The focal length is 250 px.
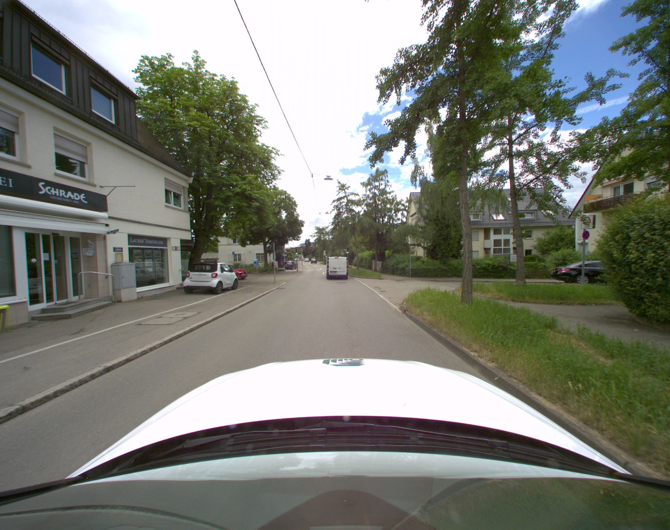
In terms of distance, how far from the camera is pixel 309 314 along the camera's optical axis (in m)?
7.35

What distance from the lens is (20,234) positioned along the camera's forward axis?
21.9 feet

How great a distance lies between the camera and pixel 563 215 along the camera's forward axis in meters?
34.7

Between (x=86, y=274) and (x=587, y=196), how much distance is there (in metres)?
38.9

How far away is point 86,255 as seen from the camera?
8.97 m

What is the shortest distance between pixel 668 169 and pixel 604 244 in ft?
27.9

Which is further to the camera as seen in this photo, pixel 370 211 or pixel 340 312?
pixel 370 211

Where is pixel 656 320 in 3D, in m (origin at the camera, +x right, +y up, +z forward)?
(6.64, -1.17, 5.24)

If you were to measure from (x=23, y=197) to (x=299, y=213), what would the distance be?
86.6ft

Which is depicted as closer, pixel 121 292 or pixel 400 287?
pixel 121 292

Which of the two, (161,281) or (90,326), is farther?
(161,281)

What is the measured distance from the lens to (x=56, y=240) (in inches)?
349

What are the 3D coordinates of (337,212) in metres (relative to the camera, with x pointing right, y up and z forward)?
(-0.28, 5.69, 28.38)

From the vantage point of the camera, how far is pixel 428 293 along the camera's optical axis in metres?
7.92

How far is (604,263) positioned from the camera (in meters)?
6.12

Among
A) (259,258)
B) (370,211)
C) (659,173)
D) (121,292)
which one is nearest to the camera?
(121,292)

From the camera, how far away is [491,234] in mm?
34895

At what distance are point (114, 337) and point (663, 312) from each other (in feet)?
36.3

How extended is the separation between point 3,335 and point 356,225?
25.4 m

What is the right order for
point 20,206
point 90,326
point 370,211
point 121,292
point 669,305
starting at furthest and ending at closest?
point 370,211, point 121,292, point 20,206, point 90,326, point 669,305

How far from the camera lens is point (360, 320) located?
658 cm

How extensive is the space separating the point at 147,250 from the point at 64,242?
20.2ft

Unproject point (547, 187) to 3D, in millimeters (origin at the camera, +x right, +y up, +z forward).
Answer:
(6992, 2533, 8437)
